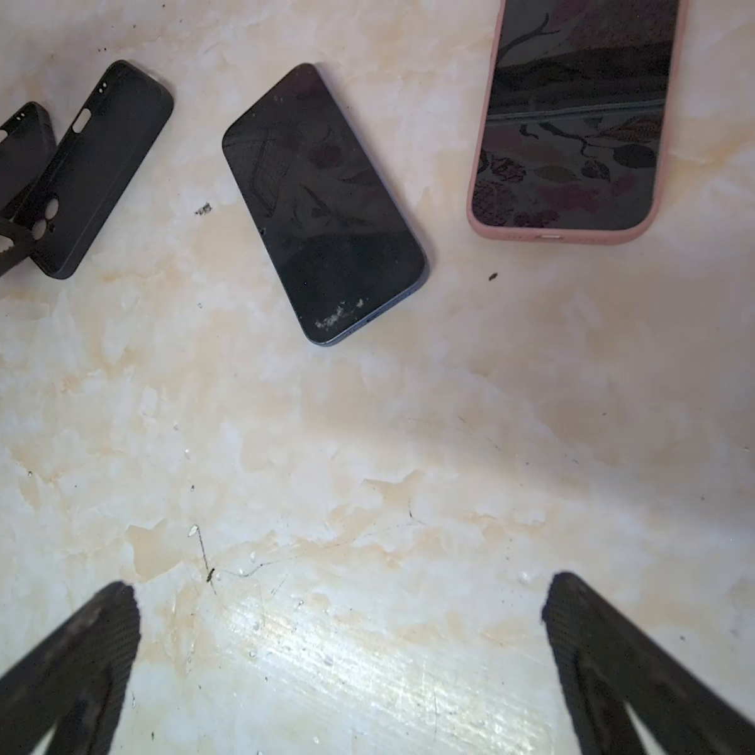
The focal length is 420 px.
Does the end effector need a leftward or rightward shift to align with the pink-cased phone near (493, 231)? right
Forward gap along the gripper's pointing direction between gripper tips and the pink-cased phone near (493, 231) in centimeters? around 13.3 centimetres
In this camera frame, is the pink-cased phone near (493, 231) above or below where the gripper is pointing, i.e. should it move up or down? up
